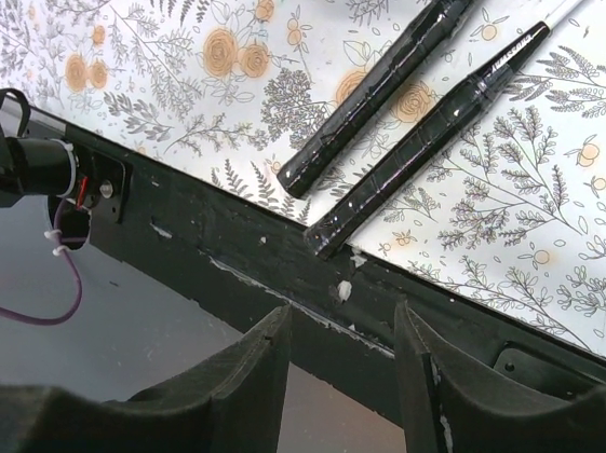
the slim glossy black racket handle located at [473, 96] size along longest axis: 20.6 cm
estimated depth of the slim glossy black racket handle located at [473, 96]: 25.9 cm
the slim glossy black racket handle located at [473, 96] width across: 2.3 cm
